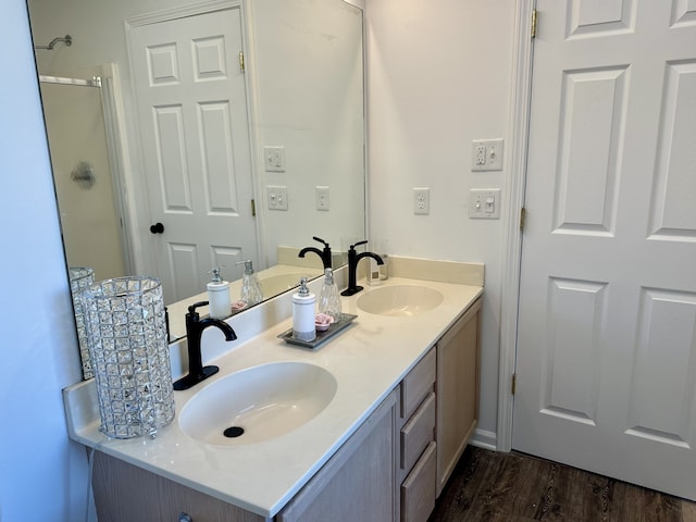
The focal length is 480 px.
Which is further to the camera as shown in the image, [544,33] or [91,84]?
[544,33]

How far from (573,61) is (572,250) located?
724 mm

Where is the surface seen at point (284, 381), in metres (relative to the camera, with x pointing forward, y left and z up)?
(1.45, 0.19, -0.36)

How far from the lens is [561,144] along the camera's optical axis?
6.22 feet

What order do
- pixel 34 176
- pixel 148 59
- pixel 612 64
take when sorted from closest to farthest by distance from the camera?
pixel 34 176 < pixel 148 59 < pixel 612 64

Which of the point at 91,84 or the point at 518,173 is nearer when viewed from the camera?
the point at 91,84

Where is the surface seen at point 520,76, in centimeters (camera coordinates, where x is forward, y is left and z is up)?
(191, -68, 72)

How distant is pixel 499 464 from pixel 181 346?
5.23 feet

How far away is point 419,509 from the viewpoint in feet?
5.45

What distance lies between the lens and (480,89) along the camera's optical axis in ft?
6.55

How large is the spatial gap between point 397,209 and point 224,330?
4.11 feet

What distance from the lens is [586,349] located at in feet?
6.63

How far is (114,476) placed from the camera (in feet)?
3.65

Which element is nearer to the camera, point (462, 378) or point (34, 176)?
point (34, 176)

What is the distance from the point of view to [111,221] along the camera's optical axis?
4.02 feet

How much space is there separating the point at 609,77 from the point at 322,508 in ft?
5.69

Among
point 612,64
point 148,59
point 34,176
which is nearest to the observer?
point 34,176

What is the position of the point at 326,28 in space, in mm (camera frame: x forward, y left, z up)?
(2068, 91, 991)

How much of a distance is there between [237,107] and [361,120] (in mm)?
794

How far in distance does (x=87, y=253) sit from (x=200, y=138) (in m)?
0.52

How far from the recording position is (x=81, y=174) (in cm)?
112

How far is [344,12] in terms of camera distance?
210cm

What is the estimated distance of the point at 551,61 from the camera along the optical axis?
1854 mm
